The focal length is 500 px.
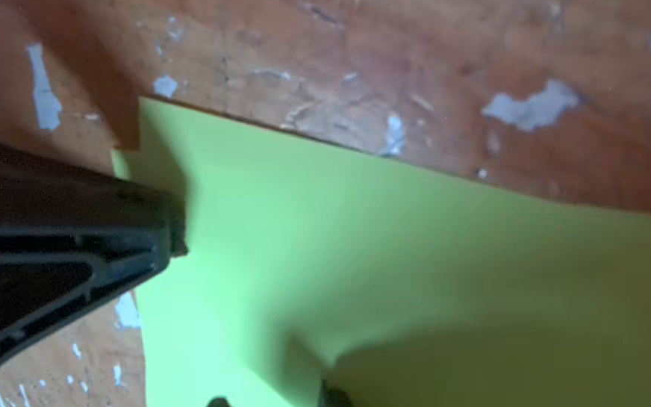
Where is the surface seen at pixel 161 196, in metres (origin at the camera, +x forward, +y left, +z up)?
(0.103, 0.035, 0.002)

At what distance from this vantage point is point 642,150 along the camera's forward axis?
69 millimetres

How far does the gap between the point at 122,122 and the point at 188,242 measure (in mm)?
28

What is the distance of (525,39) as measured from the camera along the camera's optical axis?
6.9cm

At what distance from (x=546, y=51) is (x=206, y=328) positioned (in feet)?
0.28

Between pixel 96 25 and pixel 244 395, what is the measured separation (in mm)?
81

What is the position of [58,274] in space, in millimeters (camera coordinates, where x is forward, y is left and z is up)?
(94, 52, -12)

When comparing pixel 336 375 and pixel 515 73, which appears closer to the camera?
pixel 515 73

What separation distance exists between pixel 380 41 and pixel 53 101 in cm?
8.1

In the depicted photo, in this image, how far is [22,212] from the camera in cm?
8.1

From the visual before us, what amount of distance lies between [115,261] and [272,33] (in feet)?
0.17

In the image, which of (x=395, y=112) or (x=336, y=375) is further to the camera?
(x=336, y=375)

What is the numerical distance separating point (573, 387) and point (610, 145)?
0.114 ft

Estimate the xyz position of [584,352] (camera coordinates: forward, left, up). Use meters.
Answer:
(0.080, -0.037, -0.019)

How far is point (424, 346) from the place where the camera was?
90mm

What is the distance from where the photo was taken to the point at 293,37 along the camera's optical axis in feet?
0.27

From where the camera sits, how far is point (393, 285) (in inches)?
3.49

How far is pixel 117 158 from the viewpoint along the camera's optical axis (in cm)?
10.8

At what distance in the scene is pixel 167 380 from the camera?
0.13 meters

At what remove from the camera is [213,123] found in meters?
0.09
